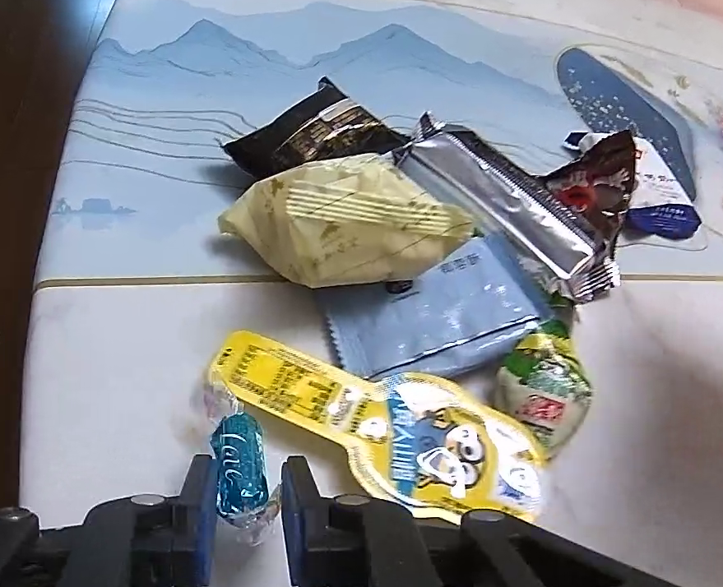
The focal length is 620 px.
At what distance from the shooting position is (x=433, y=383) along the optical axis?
0.215m

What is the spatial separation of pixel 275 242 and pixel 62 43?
187.1cm

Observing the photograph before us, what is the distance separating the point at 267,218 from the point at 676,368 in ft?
0.653

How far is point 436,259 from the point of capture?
22.7 cm

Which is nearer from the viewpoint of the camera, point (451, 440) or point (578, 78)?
point (451, 440)

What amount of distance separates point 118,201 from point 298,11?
9.02 inches

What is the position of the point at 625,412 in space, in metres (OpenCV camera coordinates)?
(0.113, 0.048, 0.241)

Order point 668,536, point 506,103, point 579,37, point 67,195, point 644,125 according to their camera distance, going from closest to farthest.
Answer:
1. point 668,536
2. point 67,195
3. point 506,103
4. point 644,125
5. point 579,37

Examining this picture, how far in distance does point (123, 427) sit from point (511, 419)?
5.26 inches

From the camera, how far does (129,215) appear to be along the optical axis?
250 mm

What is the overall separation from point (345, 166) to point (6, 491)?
902 mm

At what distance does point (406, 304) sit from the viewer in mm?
232

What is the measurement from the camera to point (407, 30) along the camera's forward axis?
0.418 meters

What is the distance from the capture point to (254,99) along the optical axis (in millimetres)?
323

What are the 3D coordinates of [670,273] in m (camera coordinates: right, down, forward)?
(0.171, -0.013, 0.308)

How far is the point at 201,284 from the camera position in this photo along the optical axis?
234 millimetres

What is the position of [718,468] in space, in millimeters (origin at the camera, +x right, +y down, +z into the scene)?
(163, 73, 234)

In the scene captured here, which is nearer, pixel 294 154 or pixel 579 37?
pixel 294 154

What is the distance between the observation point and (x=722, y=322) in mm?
295

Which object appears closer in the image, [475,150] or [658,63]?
[475,150]

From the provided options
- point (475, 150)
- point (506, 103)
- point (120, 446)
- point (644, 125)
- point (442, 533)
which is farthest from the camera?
point (644, 125)

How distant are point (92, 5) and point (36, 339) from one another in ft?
6.946

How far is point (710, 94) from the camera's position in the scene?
0.503 meters
